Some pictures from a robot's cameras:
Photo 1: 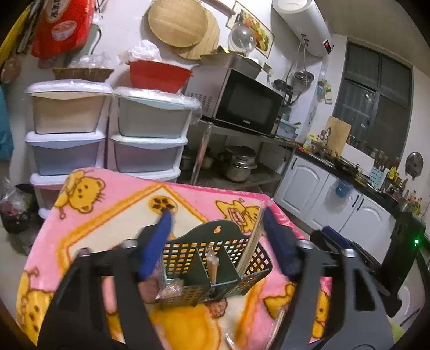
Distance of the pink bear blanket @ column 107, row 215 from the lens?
Roughly 34.8 cm.

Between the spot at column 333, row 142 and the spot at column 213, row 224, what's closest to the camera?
The spot at column 213, row 224.

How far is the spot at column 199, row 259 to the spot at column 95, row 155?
Roughly 57.5 cm.

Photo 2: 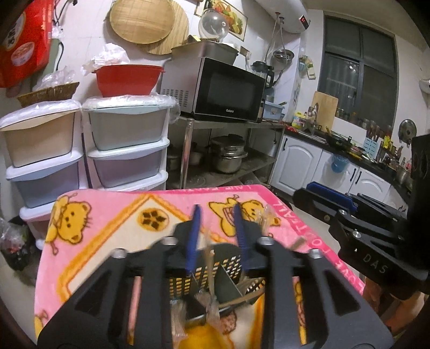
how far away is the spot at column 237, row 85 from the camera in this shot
Roughly 71.9 cm.

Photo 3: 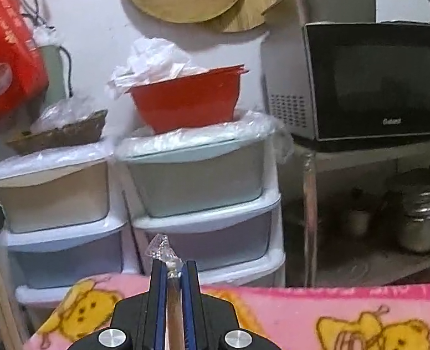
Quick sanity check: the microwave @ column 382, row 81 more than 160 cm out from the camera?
No.

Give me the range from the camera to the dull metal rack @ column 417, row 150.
Roughly 73.6 cm.

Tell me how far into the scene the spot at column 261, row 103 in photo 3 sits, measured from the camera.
Roughly 105.5 cm.

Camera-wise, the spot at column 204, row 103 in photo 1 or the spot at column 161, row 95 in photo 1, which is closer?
The spot at column 161, row 95 in photo 1.

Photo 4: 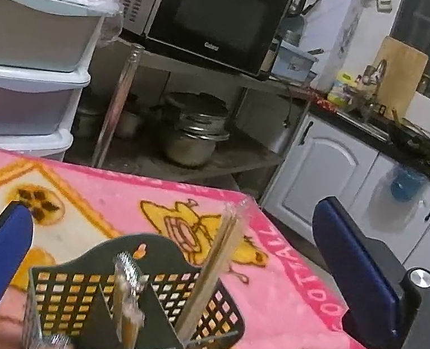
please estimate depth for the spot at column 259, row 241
Roughly 66.2 cm.

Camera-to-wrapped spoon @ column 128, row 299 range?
Roughly 17.4 cm.

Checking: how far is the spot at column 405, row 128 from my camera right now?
Roughly 155.2 cm.

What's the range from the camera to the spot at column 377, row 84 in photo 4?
Roughly 176.7 cm.

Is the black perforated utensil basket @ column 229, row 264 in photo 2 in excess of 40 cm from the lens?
No.

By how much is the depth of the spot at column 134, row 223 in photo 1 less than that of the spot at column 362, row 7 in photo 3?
31.6 cm.

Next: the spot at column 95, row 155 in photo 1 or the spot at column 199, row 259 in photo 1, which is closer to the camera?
The spot at column 199, row 259 in photo 1.

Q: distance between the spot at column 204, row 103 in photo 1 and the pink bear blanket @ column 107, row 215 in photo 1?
Roughly 66.1 cm.

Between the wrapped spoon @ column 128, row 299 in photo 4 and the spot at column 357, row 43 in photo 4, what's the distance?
Roughly 225.8 cm.

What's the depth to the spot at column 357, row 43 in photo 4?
Roughly 200.2 cm.

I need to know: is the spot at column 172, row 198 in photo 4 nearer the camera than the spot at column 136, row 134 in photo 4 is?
Yes.

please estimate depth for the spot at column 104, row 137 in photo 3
Roughly 86.0 cm.

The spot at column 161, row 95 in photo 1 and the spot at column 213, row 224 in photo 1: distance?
Roughly 49.1 cm.

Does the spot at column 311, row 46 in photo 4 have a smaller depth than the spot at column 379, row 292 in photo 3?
No.

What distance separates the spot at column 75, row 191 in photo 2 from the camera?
Roughly 40.3 cm.

